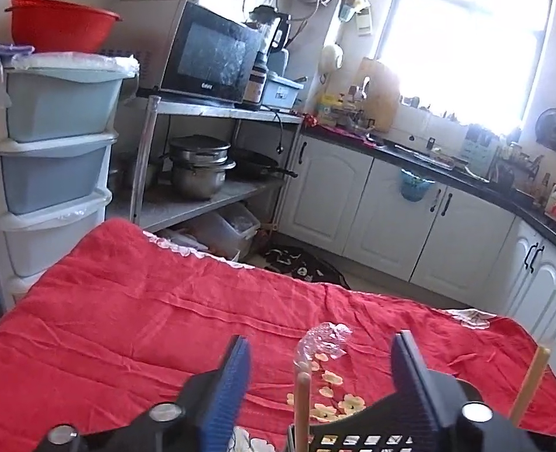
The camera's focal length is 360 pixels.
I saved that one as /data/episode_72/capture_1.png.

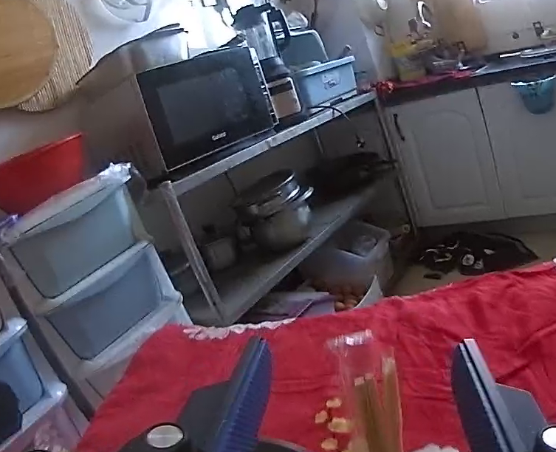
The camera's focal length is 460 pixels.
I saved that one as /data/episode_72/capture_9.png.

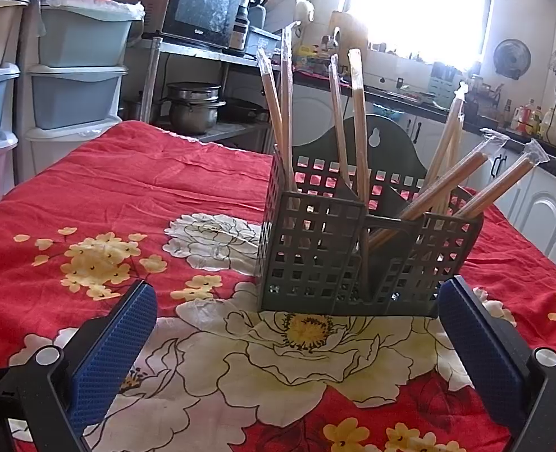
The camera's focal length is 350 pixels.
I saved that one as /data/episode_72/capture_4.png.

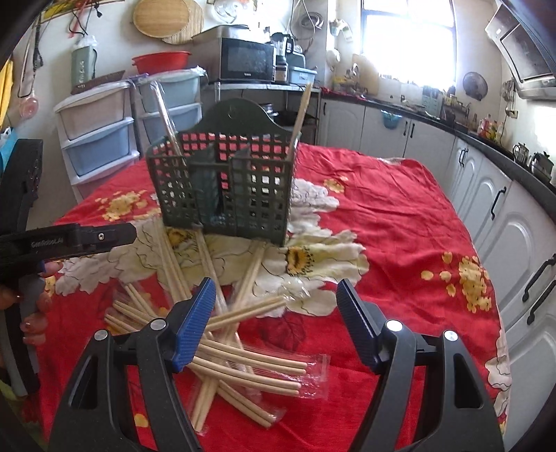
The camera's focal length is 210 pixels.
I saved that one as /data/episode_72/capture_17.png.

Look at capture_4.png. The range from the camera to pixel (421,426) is 18 centimeters.
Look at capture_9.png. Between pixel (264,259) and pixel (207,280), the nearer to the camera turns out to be pixel (207,280).
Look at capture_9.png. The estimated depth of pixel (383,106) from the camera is 186 centimeters.
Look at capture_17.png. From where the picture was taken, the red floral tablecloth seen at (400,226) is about 27 centimeters away.
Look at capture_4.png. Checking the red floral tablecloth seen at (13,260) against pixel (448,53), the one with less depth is the red floral tablecloth seen at (13,260).
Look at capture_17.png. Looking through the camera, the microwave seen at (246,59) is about 90 centimeters away.
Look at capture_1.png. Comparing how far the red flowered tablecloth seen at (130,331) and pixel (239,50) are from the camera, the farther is pixel (239,50).
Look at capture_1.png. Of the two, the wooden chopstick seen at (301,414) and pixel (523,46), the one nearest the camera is the wooden chopstick seen at (301,414).
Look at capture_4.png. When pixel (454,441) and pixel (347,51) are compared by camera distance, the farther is pixel (347,51).
